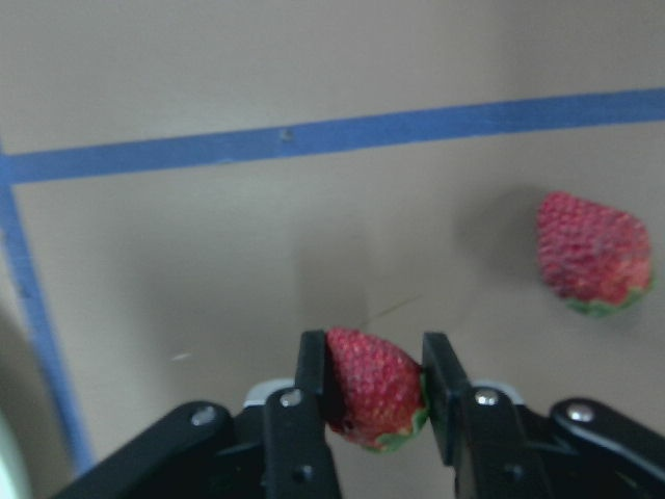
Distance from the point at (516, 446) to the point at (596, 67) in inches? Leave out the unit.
4.7

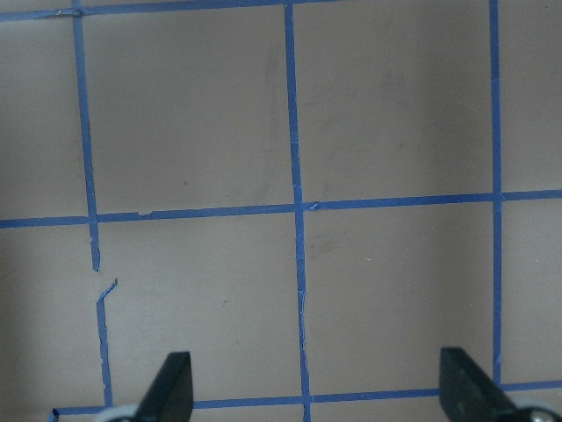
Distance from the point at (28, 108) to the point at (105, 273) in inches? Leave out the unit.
8.3

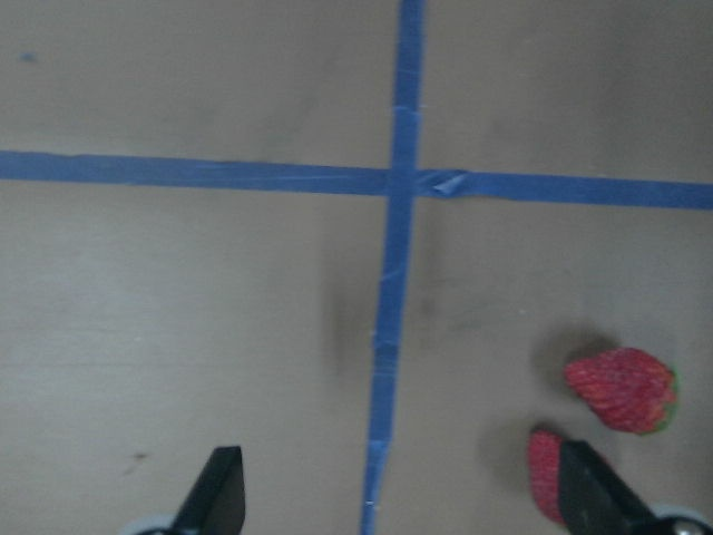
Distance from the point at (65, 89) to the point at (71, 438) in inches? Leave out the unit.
5.1

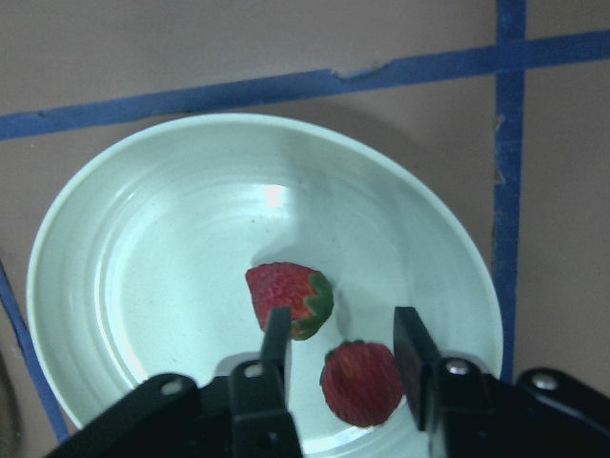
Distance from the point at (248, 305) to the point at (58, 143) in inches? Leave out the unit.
4.2

